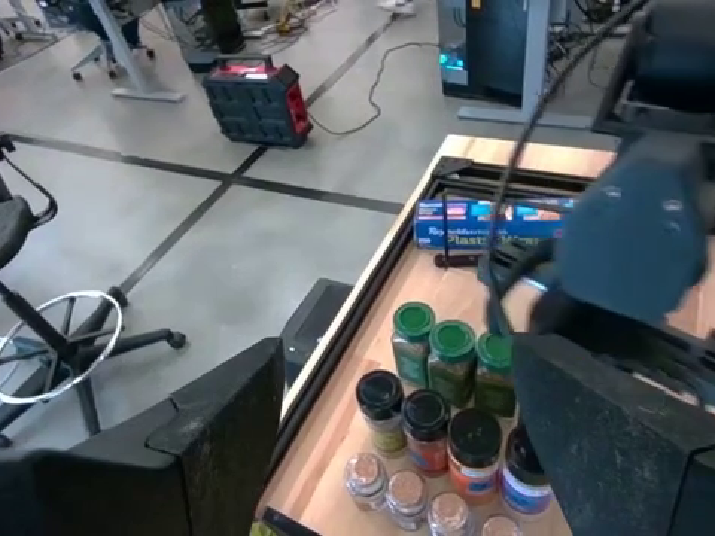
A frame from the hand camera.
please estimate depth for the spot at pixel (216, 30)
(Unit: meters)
3.52
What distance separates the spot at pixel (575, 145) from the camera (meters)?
2.21
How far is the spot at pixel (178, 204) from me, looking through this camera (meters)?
2.43
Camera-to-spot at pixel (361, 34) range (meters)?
3.60
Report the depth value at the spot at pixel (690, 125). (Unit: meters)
0.23
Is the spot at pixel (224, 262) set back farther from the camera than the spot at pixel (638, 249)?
yes
